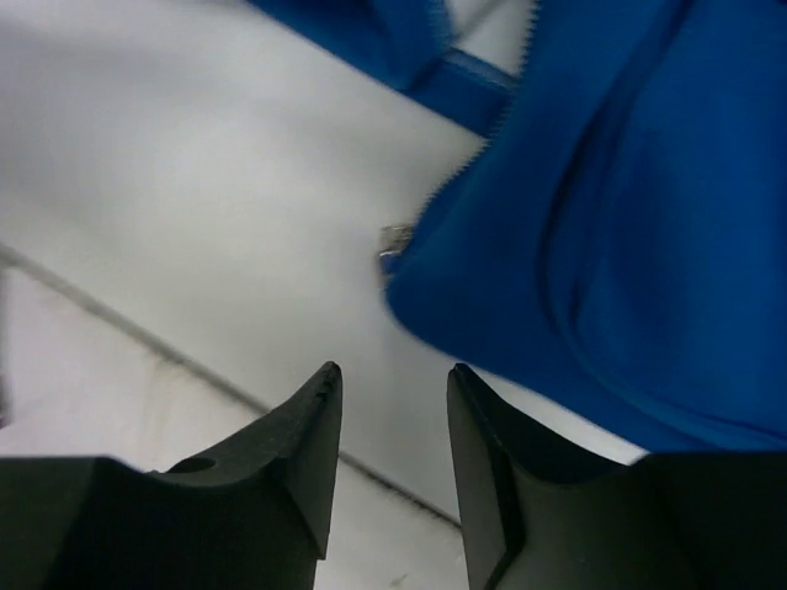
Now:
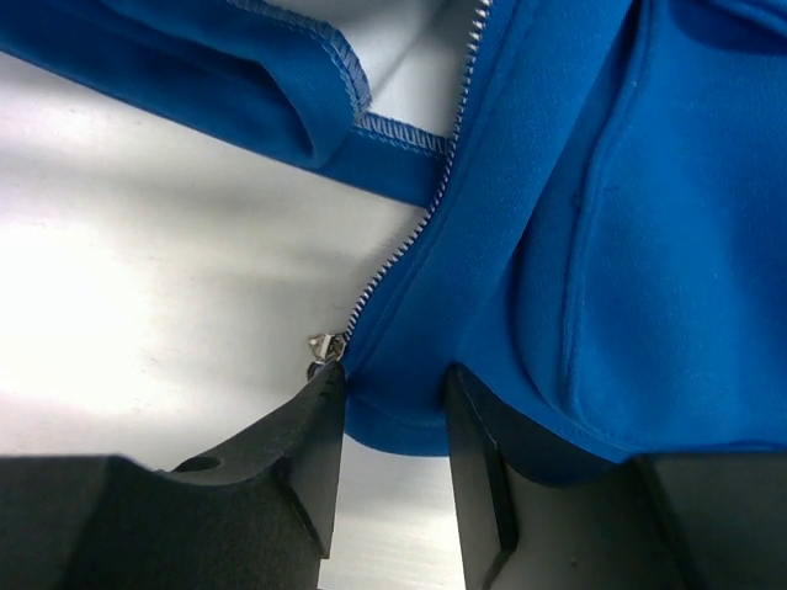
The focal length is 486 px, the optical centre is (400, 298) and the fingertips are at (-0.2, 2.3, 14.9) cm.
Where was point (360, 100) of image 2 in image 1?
[442, 34]
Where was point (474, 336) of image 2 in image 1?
[506, 253]
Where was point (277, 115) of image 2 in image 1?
[377, 42]
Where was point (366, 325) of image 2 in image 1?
[423, 229]
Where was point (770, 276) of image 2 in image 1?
out of view
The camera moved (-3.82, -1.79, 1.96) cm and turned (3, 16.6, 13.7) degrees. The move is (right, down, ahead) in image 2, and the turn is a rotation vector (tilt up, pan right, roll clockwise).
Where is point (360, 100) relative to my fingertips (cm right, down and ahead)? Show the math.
In image 1: (442, 34)
Lens distortion: small
Corrected for the turn = (442, 34) rotated by (-3, -16.6, -13.7) degrees = (240, 72)
Shift in x = 240 − 360 = -120 px
Pixels from centre = 240 − 400 = -160 px
Depth = (focal length × move right − pixels from centre × move ahead) / shift = (486 × (-3.82) − (-160) × 1.96) / (-120) = (-1856.52 − (-313.6)) / (-120) = -1542.92 / (-120) = 12.9 cm
Right of the camera = (x − centre x) × depth / focal length = (360 − 400) × 12.9 / 486 = -1.1 cm
Down from the camera = (y − centre y) × depth / focal length = (100 − 298) × 12.9 / 486 = -5.3 cm
Offset = (right, down, depth) − fingertips = (-1.1, -5.3, 12.9) − (-0.2, 2.3, 14.9) = (-0.9, -7.6, -2.0) cm
Is that point where the fingertips would close? no
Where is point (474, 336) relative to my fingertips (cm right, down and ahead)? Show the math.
In image 1: (506, 253)
Lens distortion: small
Corrected for the turn = (506, 253) rotated by (-3, -16.6, -13.7) degrees = (354, 272)
Shift in x = 354 − 474 = -120 px
Pixels from centre = 354 − 400 = -46 px
Depth = (focal length × move right − pixels from centre × move ahead) / shift = (486 × (-3.82) − (-46) × 1.96) / (-120) = (-1856.52 − (-90.16)) / (-120) = -1766.36 / (-120) = 14.7 cm
Right of the camera = (x − centre x) × depth / focal length = (474 − 400) × 14.7 / 486 = 2.2 cm
Down from the camera = (y − centre y) × depth / focal length = (336 − 298) × 14.7 / 486 = 1.1 cm
Offset = (right, down, depth) − fingertips = (2.2, 1.1, 14.7) − (-0.2, 2.3, 14.9) = (2.4, -1.2, -0.2) cm
Is that point where the fingertips would close? maybe
